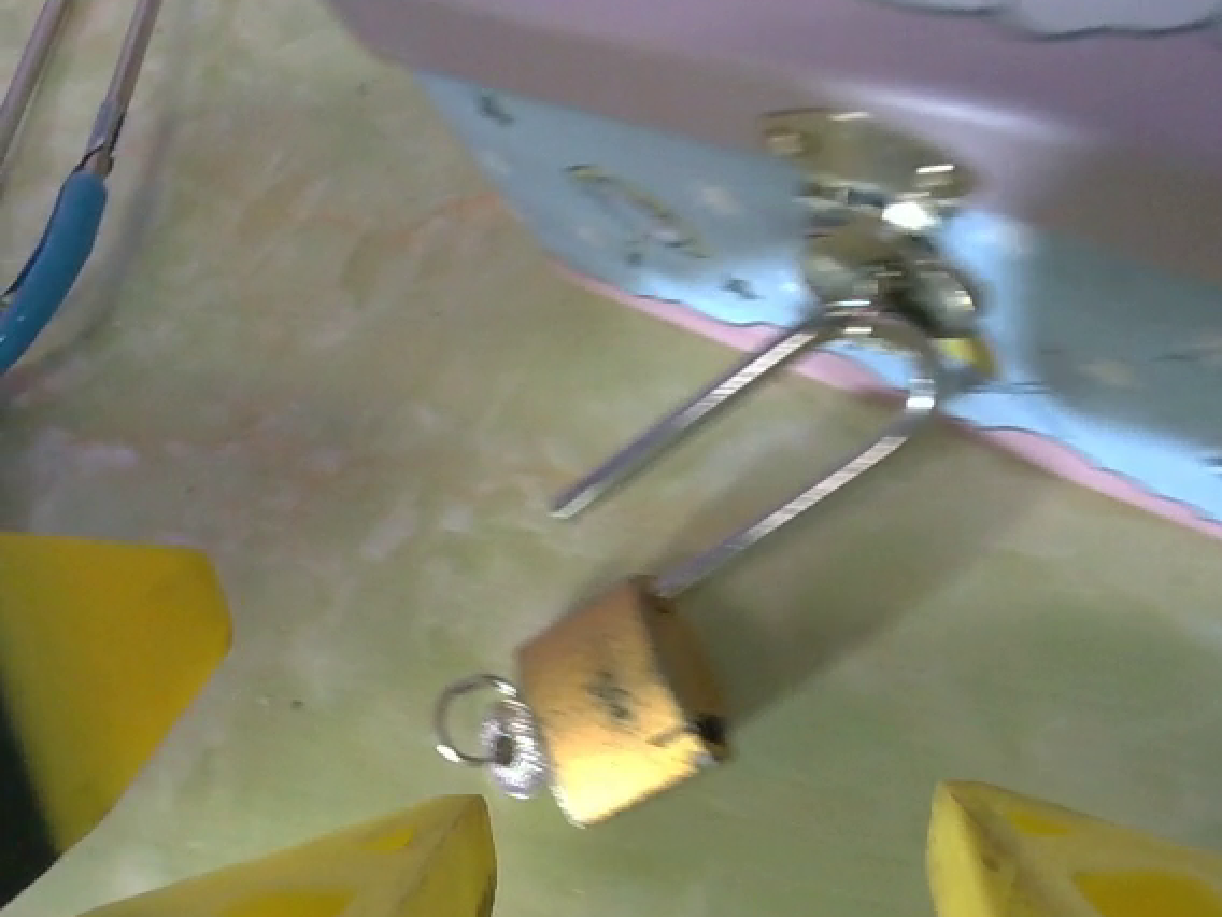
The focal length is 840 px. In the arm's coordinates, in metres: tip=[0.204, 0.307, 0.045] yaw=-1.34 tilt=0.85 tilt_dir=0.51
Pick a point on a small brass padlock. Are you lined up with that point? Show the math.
Small brass padlock: at (614, 707)
Going straight down, the gripper lands at: (782, 829)
Error right in the picture ≈ -0.020 m
Error up in the picture ≈ 0.017 m
Picture right, in the arm's axes = (cos(yaw), sin(yaw)) = (cos(-1.34), sin(-1.34)) = (0.229, -0.973)
Picture up, in the arm's axes = (-sin(yaw), cos(yaw)) = (0.973, 0.229)
Move = error right · picture right + error up · picture up = -0.020 · (0.229, -0.973) + 0.017 · (0.973, 0.229) = (0.012, 0.023) m
New position = tip + move = (0.204, 0.307) + (0.012, 0.023) = (0.216, 0.330) m
Distance to move = √(0.012² + 0.023²) = 0.026 m
Lined up (within 0.02 m)? 0.026 ≥ 0.02, so no
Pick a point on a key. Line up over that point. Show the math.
Key: at (508, 743)
Going straight down, the gripper lands at: (782, 829)
Error right in the picture ≈ -0.046 m
Error up in the picture ≈ 0.014 m
Picture right, in the arm's axes = (cos(yaw), sin(yaw)) = (cos(-1.34), sin(-1.34)) = (0.229, -0.973)
Picture up, in the arm's axes = (-sin(yaw), cos(yaw)) = (0.973, 0.229)
Move = error right · picture right + error up · picture up = -0.046 · (0.229, -0.973) + 0.014 · (0.973, 0.229) = (0.003, 0.048) m
New position = tip + move = (0.204, 0.307) + (0.003, 0.048) = (0.207, 0.355) m
Distance to move = √(0.003² + 0.048²) = 0.048 m
Lined up before the move (within 0.02 m)? 0.048 ≥ 0.02, so no
